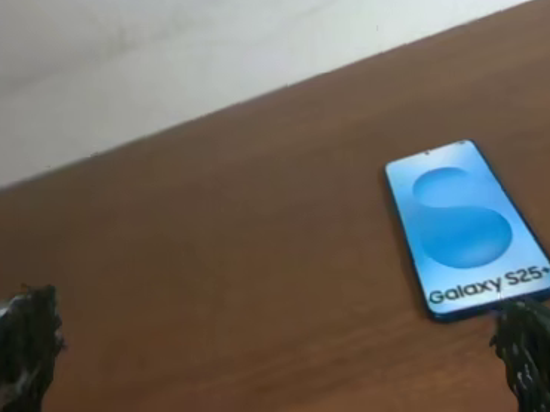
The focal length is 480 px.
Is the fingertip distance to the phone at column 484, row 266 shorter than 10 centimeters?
Nope

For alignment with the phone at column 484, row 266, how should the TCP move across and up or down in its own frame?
Right by 11.6 centimeters; down by 11.4 centimeters

